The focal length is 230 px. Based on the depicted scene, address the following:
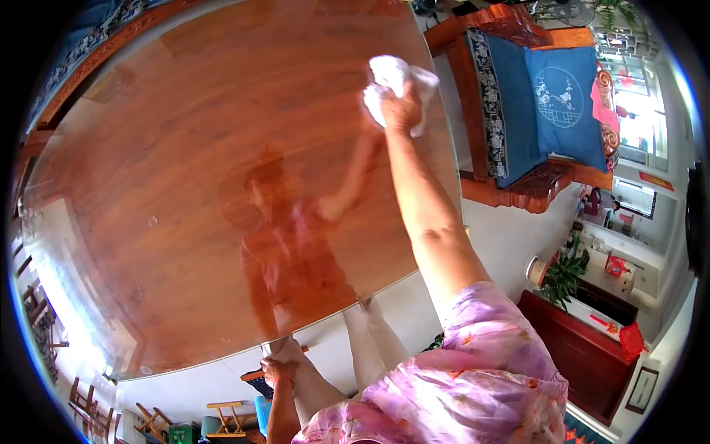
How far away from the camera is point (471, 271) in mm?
249

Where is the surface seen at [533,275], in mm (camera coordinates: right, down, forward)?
(2240, 718, 2205)

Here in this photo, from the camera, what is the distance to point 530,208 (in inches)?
30.06

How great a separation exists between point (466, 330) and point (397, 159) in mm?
292

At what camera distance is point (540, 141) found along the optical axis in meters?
0.915

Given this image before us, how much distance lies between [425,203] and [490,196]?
842 millimetres

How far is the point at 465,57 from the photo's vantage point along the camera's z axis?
694 mm

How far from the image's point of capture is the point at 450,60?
77.9 cm

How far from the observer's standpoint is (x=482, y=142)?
2.828ft

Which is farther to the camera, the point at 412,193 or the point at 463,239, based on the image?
the point at 412,193

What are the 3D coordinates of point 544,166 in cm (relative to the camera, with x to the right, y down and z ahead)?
(112.5, -32.4, 100.3)

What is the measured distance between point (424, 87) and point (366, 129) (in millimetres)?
165

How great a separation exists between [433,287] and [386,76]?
411 millimetres

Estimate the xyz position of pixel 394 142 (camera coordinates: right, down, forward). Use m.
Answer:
(0.064, -0.139, 0.390)

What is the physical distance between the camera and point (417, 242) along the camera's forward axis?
1.082ft

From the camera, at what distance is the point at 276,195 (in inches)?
16.91

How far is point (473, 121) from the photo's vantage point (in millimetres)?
853

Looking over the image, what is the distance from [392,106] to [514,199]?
0.805 metres

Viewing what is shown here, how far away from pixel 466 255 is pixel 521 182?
3.161ft
